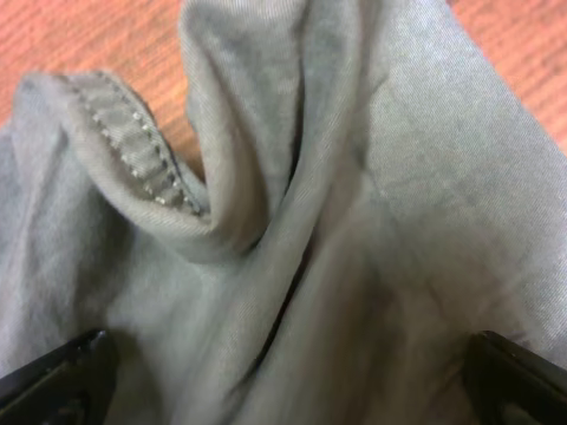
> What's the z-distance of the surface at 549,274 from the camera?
Approx. 3.6 inches
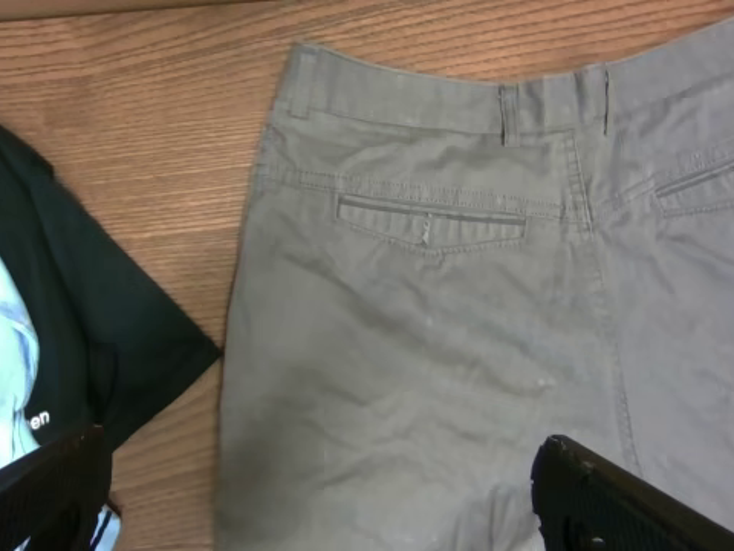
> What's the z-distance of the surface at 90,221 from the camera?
Approx. 12.9 inches
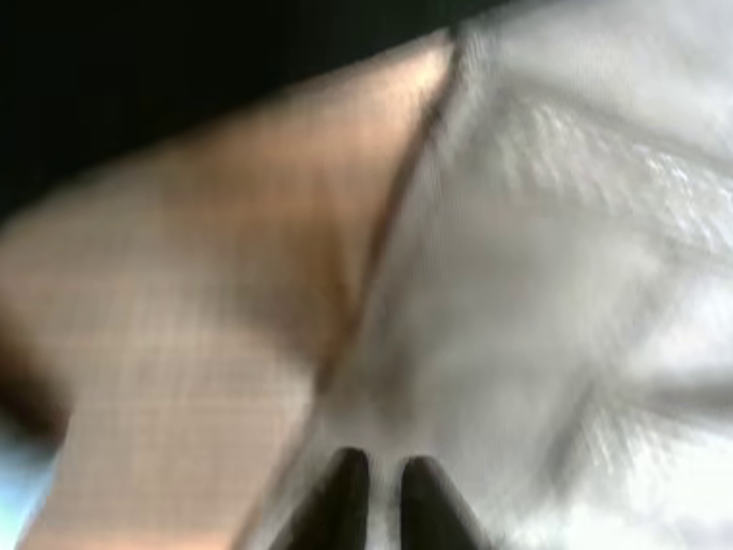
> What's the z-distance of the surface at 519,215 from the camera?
Approx. 3.9 inches
